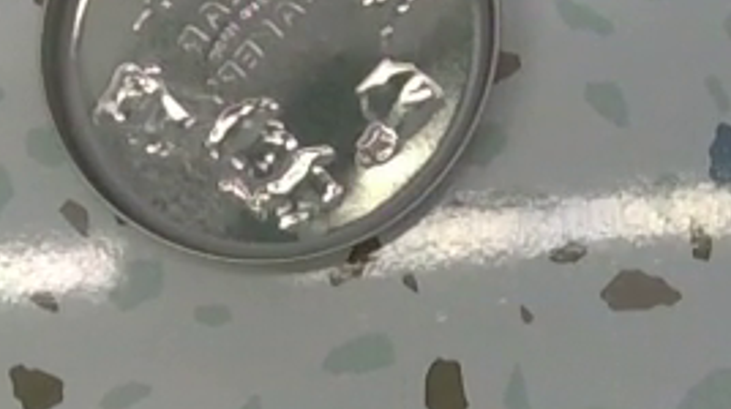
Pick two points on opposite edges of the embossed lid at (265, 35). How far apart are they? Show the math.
True span ~ 13.8 cm
Endpoints: (45, 35), (495, 35)
Apparent span = 495 - 45 = 450 px
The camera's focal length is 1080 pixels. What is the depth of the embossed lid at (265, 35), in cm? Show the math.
Depth = focal length * true span / apparent span = 1080 * 13.8 / 450 = 33.1 cm
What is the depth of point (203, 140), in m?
0.33
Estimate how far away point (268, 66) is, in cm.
32.6
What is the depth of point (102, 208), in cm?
34.0
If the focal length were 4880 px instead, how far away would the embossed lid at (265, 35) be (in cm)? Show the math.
Depth = focal length * true span / apparent span = 4880 * 13.8 / 450 = 149.7 cm
